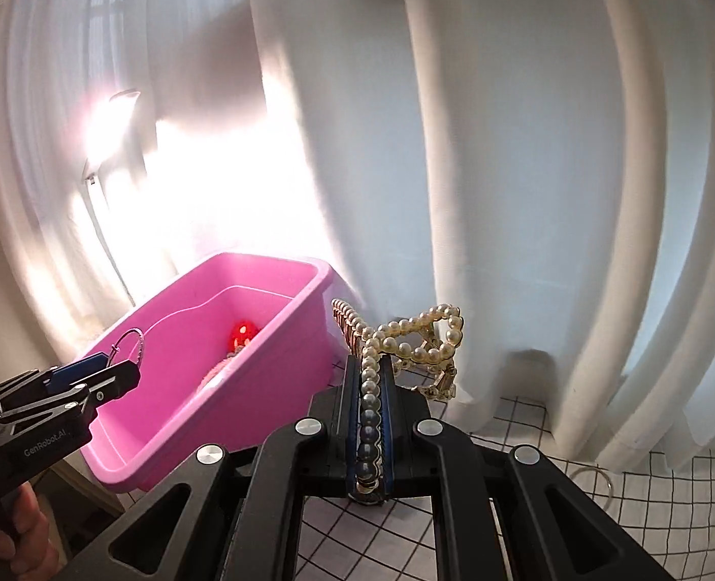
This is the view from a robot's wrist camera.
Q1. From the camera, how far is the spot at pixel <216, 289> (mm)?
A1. 494mm

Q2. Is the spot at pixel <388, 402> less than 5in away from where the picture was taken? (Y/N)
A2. Y

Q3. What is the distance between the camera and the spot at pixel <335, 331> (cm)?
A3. 43.3cm

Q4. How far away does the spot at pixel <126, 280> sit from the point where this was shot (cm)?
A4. 53.5cm

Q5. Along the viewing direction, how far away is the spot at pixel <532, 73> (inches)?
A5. 7.5in

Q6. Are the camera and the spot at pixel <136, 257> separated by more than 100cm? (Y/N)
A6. N

